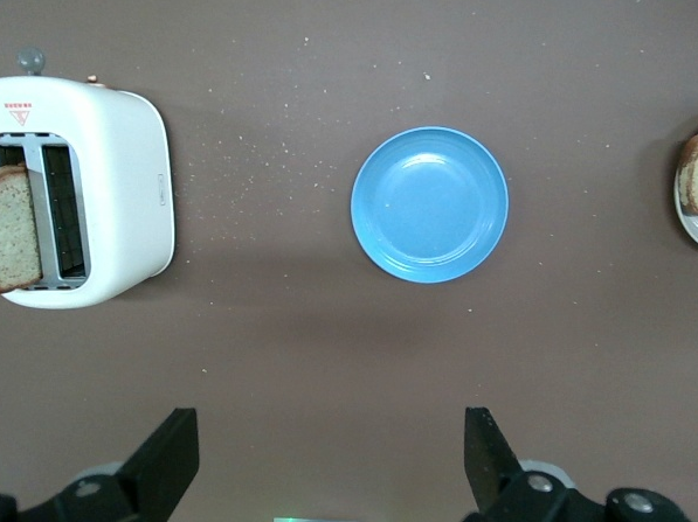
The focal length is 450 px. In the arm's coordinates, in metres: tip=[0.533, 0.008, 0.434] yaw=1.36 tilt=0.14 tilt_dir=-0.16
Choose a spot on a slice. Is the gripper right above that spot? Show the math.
Slice: pixel (11, 241)
Spot straight below the gripper: (351, 221)
Offset right in the picture ≈ -0.300 m
Offset up in the picture ≈ 0.018 m, ignoring height (the point only appears below the landing spot because of the viewpoint)
Picture right, in the arm's axes = (cos(yaw), sin(yaw)) = (cos(1.36), sin(1.36)) = (0.209, 0.978)
Picture up, in the arm's axes = (-sin(yaw), cos(yaw)) = (-0.978, 0.209)
Move = offset right × picture right + offset up × picture up = -0.300 × (0.209, 0.978) + 0.018 × (-0.978, 0.209) = (-0.080, -0.290) m
Goal = tip + move = (0.533, 0.008) + (-0.080, -0.290) = (0.453, -0.282) m
Distance to move = √((-0.080)² + (-0.290)²) = 0.301 m
Lined up (within 0.02 m)? 0.301 ≥ 0.02, so no
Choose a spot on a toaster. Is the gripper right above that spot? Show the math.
Toaster: pixel (91, 143)
Spot straight below the gripper: (351, 221)
Offset right in the picture ≈ -0.235 m
Offset up in the picture ≈ 0.102 m
Picture right, in the arm's axes = (cos(yaw), sin(yaw)) = (cos(1.36), sin(1.36)) = (0.209, 0.978)
Picture up, in the arm's axes = (-sin(yaw), cos(yaw)) = (-0.978, 0.209)
Move = offset right × picture right + offset up × picture up = -0.235 × (0.209, 0.978) + 0.102 × (-0.978, 0.209) = (-0.149, -0.209) m
Goal = tip + move = (0.533, 0.008) + (-0.149, -0.209) = (0.384, -0.201) m
Distance to move = √((-0.149)² + (-0.209)²) = 0.257 m
Lined up (within 0.02 m)? 0.257 ≥ 0.02, so no
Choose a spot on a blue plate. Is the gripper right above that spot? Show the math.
Blue plate: pixel (429, 206)
Spot straight below the gripper: (351, 221)
Offset right in the picture ≈ 0.102 m
Offset up in the picture ≈ 0.016 m
Picture right, in the arm's axes = (cos(yaw), sin(yaw)) = (cos(1.36), sin(1.36)) = (0.209, 0.978)
Picture up, in the arm's axes = (-sin(yaw), cos(yaw)) = (-0.978, 0.209)
Move = offset right × picture right + offset up × picture up = 0.102 × (0.209, 0.978) + 0.016 × (-0.978, 0.209) = (0.006, 0.103) m
Goal = tip + move = (0.533, 0.008) + (0.006, 0.103) = (0.539, 0.111) m
Distance to move = √(0.006² + 0.103²) = 0.103 m
Lined up (within 0.02 m)? 0.103 ≥ 0.02, so no
